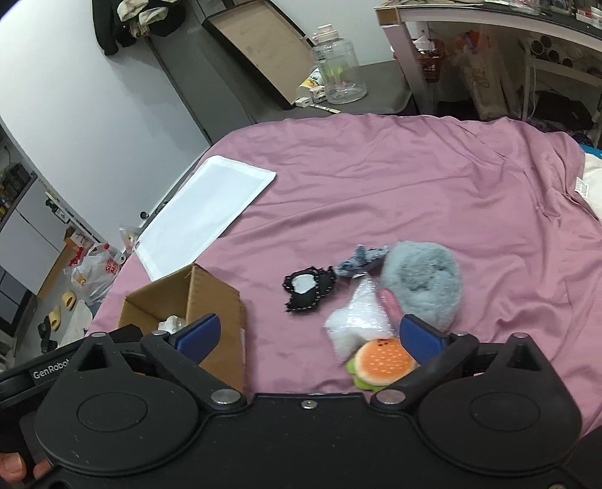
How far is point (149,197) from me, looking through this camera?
Looks like 139.6 centimetres.

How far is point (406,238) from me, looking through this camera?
Looks like 32.5 centimetres.

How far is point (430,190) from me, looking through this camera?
Looks like 34.9 centimetres.

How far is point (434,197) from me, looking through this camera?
Looks like 34.2 centimetres.

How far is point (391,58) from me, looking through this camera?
Looks like 79.6 centimetres.

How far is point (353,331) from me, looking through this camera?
Looks like 24.7 centimetres.

